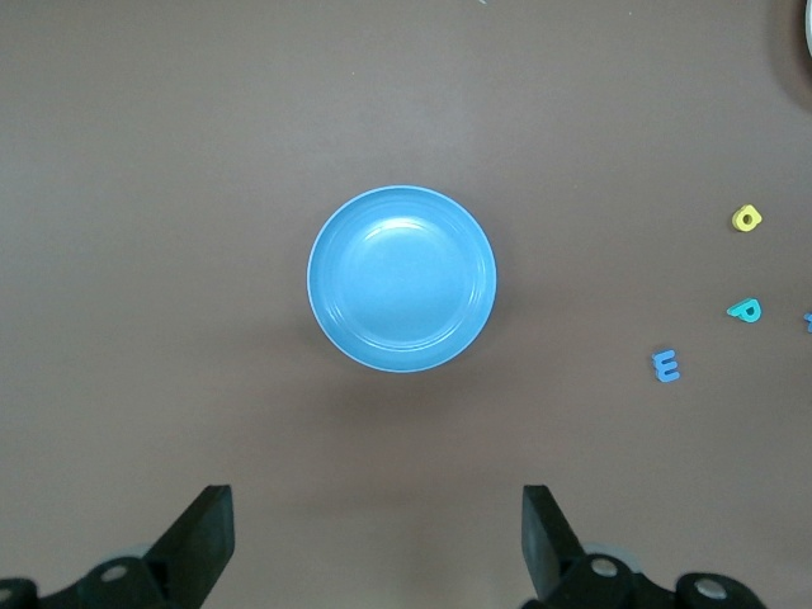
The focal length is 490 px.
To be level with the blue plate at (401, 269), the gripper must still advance 38 cm.
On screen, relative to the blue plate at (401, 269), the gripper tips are lower.
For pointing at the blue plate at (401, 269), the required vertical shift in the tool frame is up.
